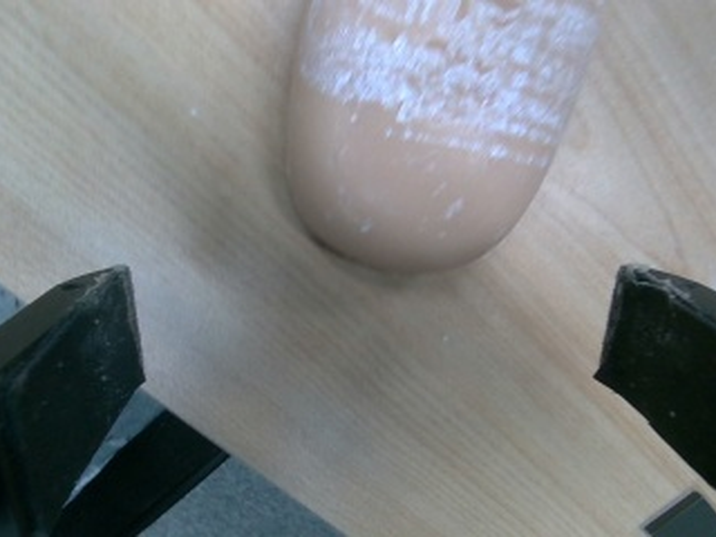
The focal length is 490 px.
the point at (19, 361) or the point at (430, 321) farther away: the point at (430, 321)
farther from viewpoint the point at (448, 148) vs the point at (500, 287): the point at (500, 287)
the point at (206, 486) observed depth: 13.8cm
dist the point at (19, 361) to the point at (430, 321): 9.6cm
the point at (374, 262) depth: 10.9cm
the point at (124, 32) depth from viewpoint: 10.6cm
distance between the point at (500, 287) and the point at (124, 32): 11.0cm
